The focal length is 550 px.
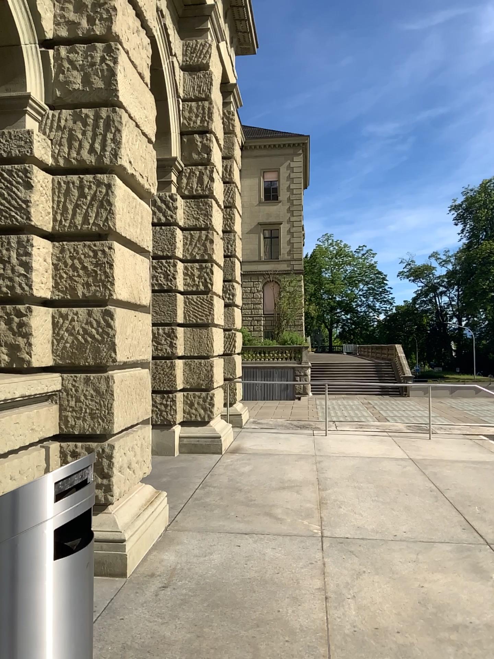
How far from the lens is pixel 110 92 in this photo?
166 inches

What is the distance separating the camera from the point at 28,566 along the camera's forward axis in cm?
166

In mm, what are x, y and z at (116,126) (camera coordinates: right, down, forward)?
(-1002, -1509, 4215)

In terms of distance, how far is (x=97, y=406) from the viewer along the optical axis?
4.10 m

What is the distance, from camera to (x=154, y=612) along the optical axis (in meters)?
3.36

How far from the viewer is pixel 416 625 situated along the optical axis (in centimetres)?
319

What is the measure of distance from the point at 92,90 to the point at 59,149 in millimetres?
530

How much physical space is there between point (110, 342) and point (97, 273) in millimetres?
539

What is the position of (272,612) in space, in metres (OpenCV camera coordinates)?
(0.16, 1.77, 3.34)

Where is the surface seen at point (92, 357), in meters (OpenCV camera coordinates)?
(-1.17, 0.27, 4.17)

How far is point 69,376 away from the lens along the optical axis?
13.5 ft

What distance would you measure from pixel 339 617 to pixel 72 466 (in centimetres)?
204

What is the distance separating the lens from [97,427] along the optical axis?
4.11 m

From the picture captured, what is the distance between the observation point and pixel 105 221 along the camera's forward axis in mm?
4195

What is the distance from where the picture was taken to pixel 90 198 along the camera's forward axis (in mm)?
4207

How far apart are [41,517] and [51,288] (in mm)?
2691
